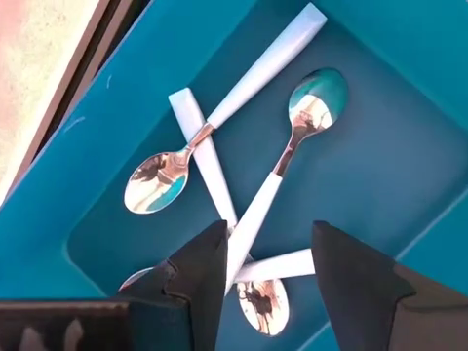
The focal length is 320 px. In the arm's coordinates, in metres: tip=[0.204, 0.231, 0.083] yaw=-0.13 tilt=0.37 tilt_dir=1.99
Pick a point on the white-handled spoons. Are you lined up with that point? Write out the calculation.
White-handled spoons: pixel (262, 199)
Where the gripper would land: (286, 204)
Error right in the image ≈ -0.014 m
Error up in the image ≈ 0.004 m
Image right, in the arm's axes = (cos(yaw), sin(yaw)) = (cos(-0.13), sin(-0.13)) = (0.992, -0.130)
Image up, in the arm's axes = (-sin(yaw), cos(yaw)) = (0.130, 0.992)
Move = error right × image right + error up × image up = -0.014 × (0.992, -0.130) + 0.004 × (0.130, 0.992) = (-0.013, 0.006) m
Target = tip + move = (0.204, 0.231) + (-0.013, 0.006) = (0.191, 0.237) m
Distance to move = √((-0.013)² + 0.006²) = 0.014 m
Lined up (within 0.02 m)? 0.014 < 0.02, so yes
